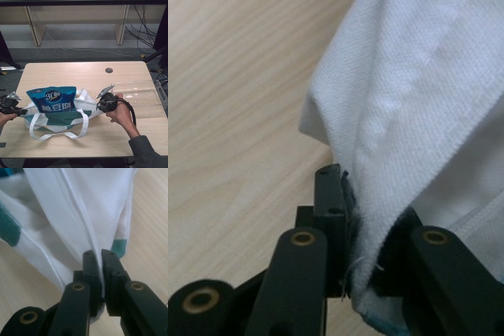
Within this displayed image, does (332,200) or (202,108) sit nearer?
(332,200)

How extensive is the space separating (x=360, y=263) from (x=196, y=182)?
12.1cm

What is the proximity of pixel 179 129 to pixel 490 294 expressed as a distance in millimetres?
176

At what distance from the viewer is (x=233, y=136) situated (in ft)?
0.575

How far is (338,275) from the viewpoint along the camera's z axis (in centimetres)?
8.3

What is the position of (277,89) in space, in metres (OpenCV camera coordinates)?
(-0.035, -0.048, 0.184)

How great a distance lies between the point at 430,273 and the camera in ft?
0.199

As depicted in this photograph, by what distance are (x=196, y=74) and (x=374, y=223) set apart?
158mm

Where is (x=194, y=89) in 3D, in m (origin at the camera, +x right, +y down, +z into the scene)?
(-0.087, -0.048, 0.183)

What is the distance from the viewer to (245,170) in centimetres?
17.0

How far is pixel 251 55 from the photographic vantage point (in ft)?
0.621

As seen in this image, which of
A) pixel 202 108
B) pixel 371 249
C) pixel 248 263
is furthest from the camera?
pixel 202 108

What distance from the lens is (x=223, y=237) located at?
0.161 m

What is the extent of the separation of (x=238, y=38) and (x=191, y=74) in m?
0.038

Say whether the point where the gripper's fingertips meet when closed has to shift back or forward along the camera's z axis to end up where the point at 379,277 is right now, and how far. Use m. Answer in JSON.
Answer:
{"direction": "back", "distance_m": 0.030}

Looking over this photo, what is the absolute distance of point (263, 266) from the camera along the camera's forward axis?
0.517 feet

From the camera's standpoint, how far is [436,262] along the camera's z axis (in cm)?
6.3

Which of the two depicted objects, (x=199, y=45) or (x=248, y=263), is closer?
(x=248, y=263)

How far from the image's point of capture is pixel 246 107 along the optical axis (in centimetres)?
18.0

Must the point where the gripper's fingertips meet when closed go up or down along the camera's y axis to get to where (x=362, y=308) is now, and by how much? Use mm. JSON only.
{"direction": "down", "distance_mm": 32}

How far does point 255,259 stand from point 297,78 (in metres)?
0.108

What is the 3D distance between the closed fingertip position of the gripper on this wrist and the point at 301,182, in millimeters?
61

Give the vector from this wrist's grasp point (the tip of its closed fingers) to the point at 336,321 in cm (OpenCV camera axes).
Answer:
(-0.6, 6.9, 3.8)

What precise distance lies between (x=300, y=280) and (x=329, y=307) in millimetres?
108

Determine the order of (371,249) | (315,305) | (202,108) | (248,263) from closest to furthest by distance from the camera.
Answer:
1. (315,305)
2. (371,249)
3. (248,263)
4. (202,108)

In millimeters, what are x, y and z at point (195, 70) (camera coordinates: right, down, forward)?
(-88, -61, 186)

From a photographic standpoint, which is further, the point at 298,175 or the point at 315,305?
the point at 298,175
